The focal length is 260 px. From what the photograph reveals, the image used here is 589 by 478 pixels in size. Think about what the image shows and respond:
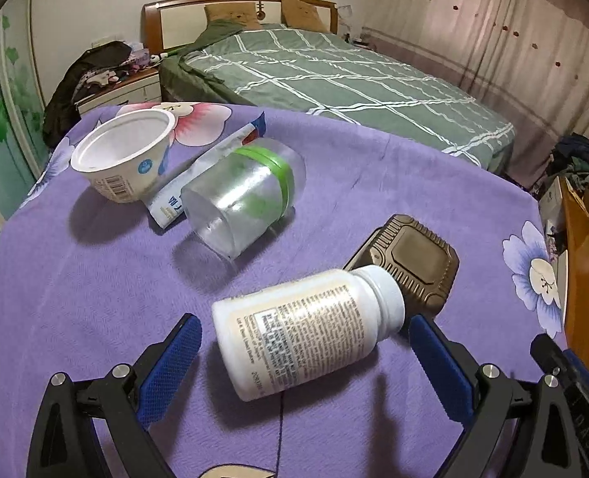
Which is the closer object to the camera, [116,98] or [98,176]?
[98,176]

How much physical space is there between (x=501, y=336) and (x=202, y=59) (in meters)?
1.575

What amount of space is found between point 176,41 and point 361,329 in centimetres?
213.1

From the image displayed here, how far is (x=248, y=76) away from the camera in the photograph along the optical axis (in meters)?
0.877

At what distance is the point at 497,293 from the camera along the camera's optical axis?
0.153 meters

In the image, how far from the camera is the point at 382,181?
211 mm

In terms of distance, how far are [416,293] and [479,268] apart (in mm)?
94

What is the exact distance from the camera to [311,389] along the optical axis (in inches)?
4.37

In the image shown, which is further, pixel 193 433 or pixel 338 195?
pixel 338 195

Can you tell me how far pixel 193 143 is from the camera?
227 mm

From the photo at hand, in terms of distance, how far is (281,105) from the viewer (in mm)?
717

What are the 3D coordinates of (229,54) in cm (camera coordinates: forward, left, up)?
(114.3, 37.4, 104.0)

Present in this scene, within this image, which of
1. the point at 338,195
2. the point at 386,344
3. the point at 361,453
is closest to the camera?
the point at 361,453

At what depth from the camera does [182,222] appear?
16.7 cm

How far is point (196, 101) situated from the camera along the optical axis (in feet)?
3.311

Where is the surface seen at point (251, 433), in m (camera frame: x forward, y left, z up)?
(0.094, 0.021, -0.091)

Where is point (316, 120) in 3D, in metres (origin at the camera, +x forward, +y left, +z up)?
(0.235, -0.021, 0.118)

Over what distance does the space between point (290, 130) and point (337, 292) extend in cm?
18.3

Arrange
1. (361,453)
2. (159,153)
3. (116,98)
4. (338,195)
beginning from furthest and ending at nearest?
(116,98) > (338,195) > (159,153) > (361,453)

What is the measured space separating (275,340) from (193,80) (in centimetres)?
129.8

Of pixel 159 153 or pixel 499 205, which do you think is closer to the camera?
pixel 159 153

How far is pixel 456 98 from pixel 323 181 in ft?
5.451

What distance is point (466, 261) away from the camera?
16.9 centimetres
